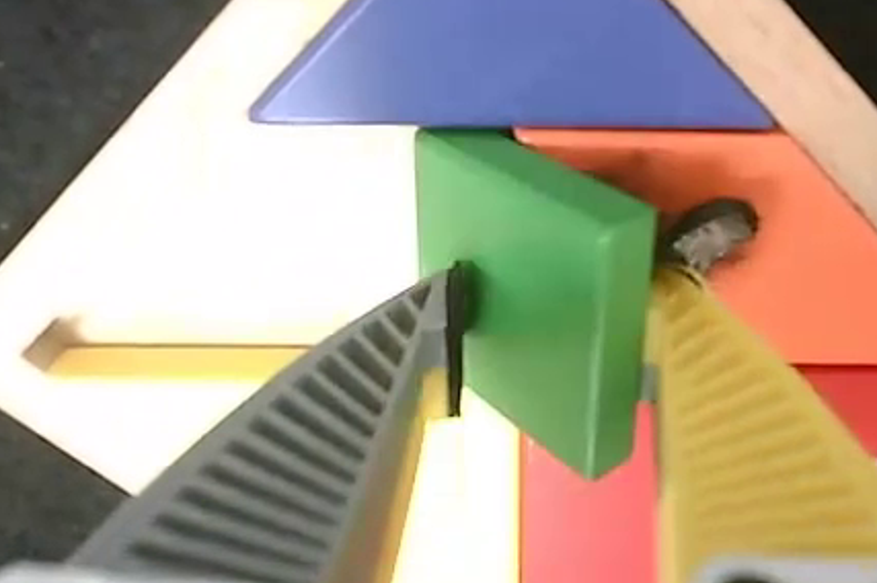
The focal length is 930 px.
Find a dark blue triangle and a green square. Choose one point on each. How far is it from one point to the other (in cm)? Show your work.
Dark blue triangle: at (510, 9), depth ≈ 11.3 cm
Green square: at (532, 296), depth ≈ 11.2 cm
Difference across the image ≈ 3.5 cm
Depth difference = 11.3 − 11.2 = 0.1 cm
Total distance = √(difference across the image² + depth difference²) = √(3.5² + 0.1²) = 3.5 cm
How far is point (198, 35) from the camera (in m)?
0.117
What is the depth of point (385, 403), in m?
0.101
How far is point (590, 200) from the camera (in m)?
0.106
